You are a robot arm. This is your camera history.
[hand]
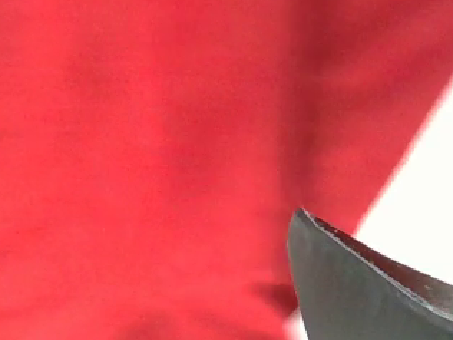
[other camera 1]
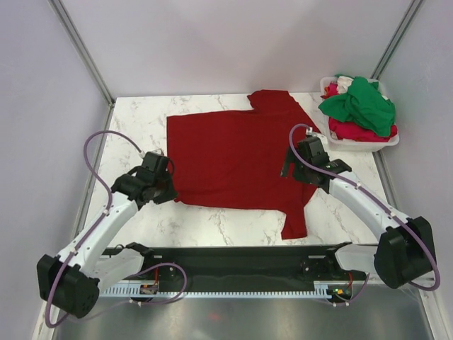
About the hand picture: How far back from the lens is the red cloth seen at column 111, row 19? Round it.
0.23 m
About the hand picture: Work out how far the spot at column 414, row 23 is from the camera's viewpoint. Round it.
0.23 m
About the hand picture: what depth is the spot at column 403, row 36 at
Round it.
0.23 m
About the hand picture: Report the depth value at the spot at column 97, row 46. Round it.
0.23 m
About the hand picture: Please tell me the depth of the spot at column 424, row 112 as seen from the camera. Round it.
0.24 m
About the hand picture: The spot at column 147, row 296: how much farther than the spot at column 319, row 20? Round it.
0.03 m
